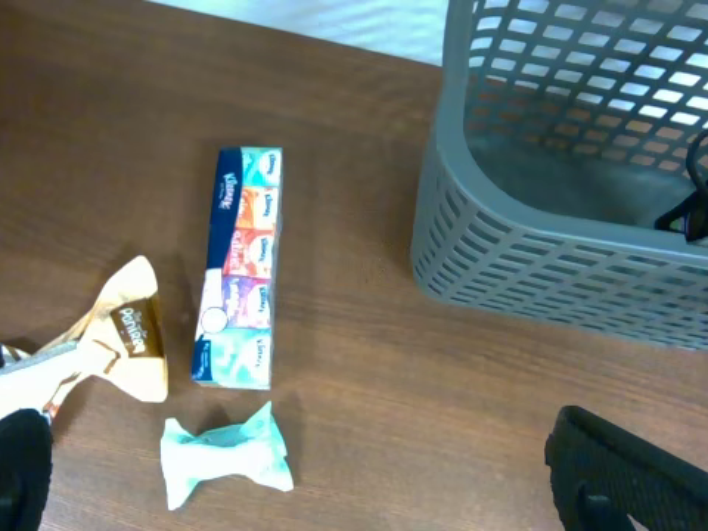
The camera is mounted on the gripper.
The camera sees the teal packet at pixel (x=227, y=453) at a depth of 42 cm.
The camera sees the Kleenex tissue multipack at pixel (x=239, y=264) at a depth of 49 cm.
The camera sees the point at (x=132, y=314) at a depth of 47 cm.
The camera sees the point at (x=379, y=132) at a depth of 65 cm.
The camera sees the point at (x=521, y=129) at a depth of 61 cm.
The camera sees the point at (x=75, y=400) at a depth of 47 cm.
